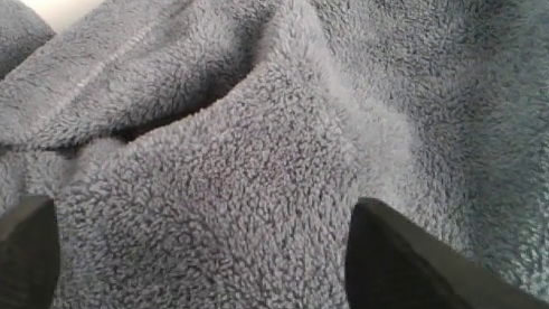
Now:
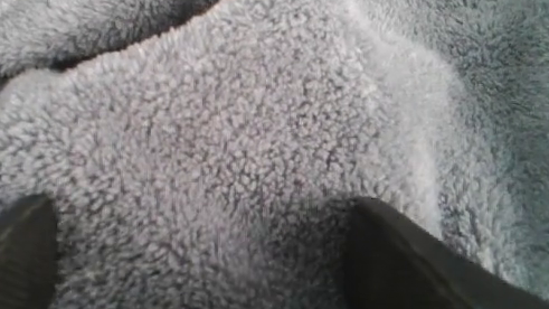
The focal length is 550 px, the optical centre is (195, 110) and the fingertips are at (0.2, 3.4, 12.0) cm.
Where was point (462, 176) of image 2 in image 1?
[424, 214]
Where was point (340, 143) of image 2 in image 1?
[328, 182]
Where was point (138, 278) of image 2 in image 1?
[184, 290]
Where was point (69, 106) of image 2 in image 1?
[132, 169]
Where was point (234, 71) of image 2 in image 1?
[247, 139]
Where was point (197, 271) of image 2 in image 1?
[221, 290]
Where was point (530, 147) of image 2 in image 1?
[477, 187]
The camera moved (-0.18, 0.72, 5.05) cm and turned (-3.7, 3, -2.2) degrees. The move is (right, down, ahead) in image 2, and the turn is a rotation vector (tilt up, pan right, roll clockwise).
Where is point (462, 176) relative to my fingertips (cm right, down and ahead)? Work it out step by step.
Same point in image 1: (424, 214)
Lens distortion: small
Corrected for the turn = (424, 214) rotated by (3.7, -3, 2.2) degrees = (385, 184)
Shift in x = 385 − 462 = -77 px
Pixels from centre = 385 − 195 = 190 px
Depth = (focal length × move right − pixels from centre × move ahead) / shift = (550 × (-0.18) − 190 × 5.05) / (-77) = (-99 − 959.5) / (-77) = -1058.5 / (-77) = 13.7 cm
Right of the camera = (x − centre x) × depth / focal length = (462 − 195) × 13.7 / 550 = 6.7 cm
Down from the camera = (y − centre y) × depth / focal length = (176 − 110) × 13.7 / 550 = 1.6 cm
Offset = (right, down, depth) − fingertips = (6.7, 1.6, 13.7) − (0.2, 3.4, 12.0) = (6.5, -1.8, 1.7) cm
Between the fingers? no
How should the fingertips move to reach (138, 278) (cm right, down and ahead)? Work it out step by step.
Same point in image 1: (184, 290)
Lens distortion: small
Corrected for the turn = (184, 290) rotated by (3.7, -3, 2.2) degrees = (149, 251)
Shift in y = 251 − 278 = -27 px
Pixels from centre = 251 − 110 = 141 px
Depth = (focal length × move down − pixels from centre × move ahead) / shift = (550 × 0.72 − 141 × 5.05) / (-27) = (396 − 712.05) / (-27) = -316.05 / (-27) = 11.7 cm
Right of the camera = (x − centre x) × depth / focal length = (138 − 195) × 11.7 / 550 = -1.2 cm
Down from the camera = (y − centre y) × depth / focal length = (278 − 110) × 11.7 / 550 = 3.6 cm
Offset = (right, down, depth) − fingertips = (-1.2, 3.6, 11.7) − (0.2, 3.4, 12.0) = (-1.4, 0.2, -0.3) cm
Between the fingers? yes
